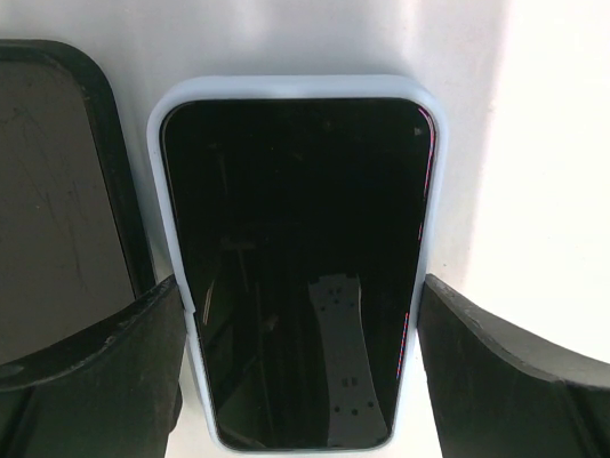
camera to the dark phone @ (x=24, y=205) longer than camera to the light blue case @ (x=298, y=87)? Yep
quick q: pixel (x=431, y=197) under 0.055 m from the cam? Nope
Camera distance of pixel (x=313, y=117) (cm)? 10.7
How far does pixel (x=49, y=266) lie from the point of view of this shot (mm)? 141
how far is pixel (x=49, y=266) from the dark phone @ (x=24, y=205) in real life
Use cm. 2.2
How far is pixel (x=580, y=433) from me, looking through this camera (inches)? 2.2
